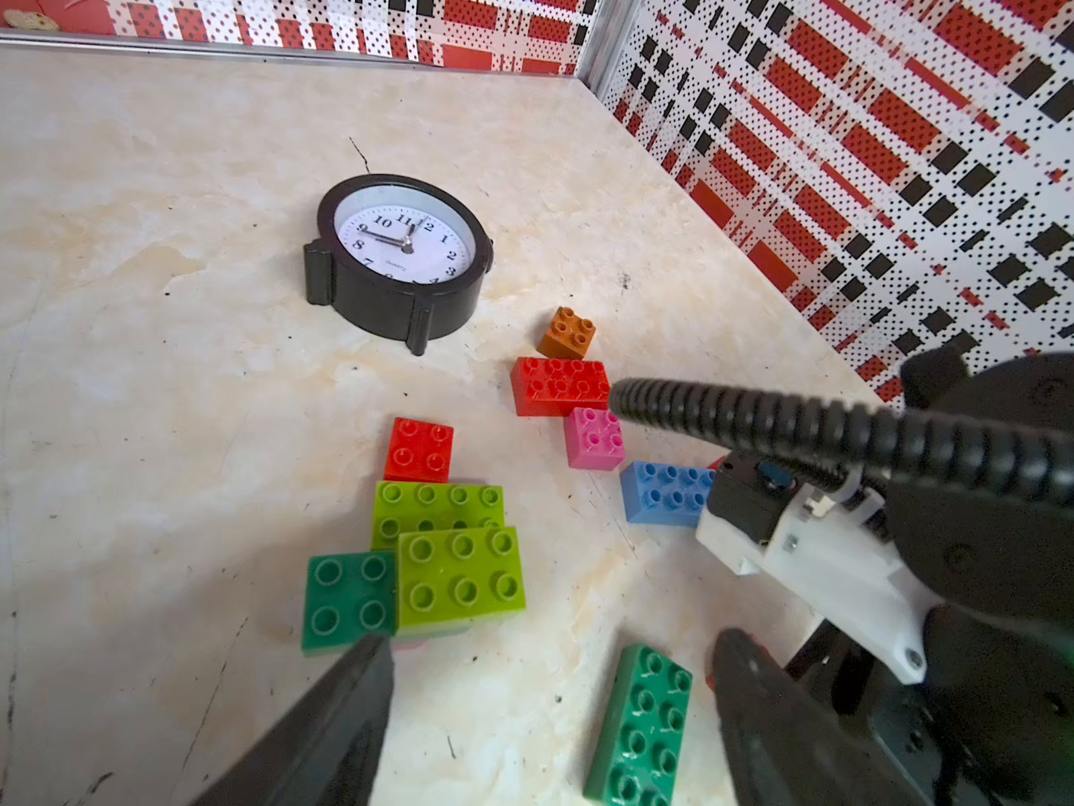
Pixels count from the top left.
If a sorter got both items wrong, which would it have put in the 'small' bin: the black round clock or the red block at x=420, y=446?
Answer:
the black round clock
Is the arm less likely to bump nearby things while moving the red block at x=420, y=446 than while moving the black round clock?
Answer:
yes
Scrolling through this picture from its lower end, which of the black round clock or the red block at x=420, y=446 do you come across first?
Answer:
the red block
Scanning the photo from top to bottom, do you reach the black round clock after the red block at x=420, y=446?
Answer:
no
